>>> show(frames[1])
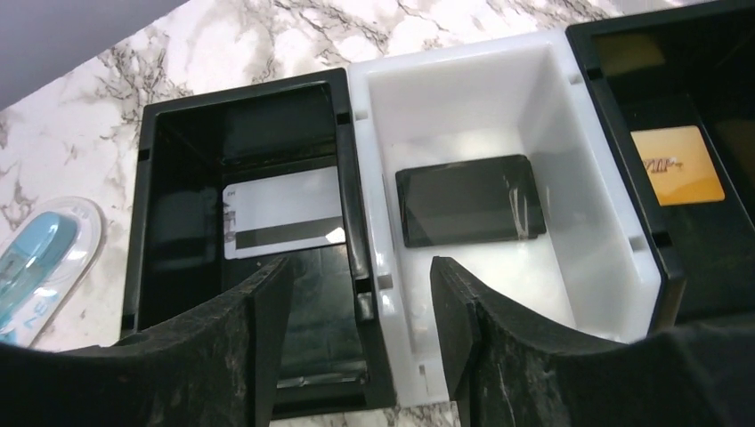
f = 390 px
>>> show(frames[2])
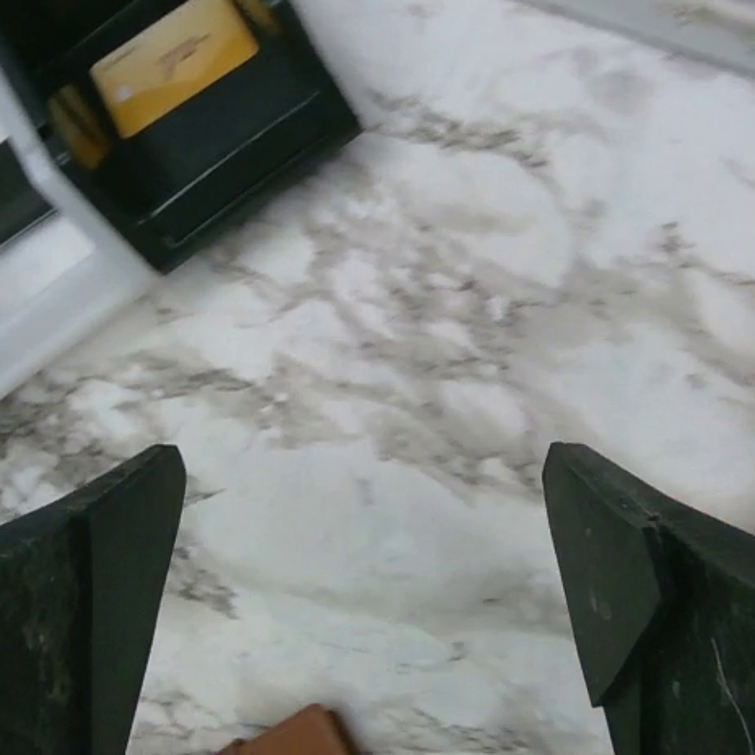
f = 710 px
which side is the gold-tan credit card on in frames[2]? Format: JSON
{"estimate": "left"}
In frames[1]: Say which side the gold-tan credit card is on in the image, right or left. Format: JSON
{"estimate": "right"}
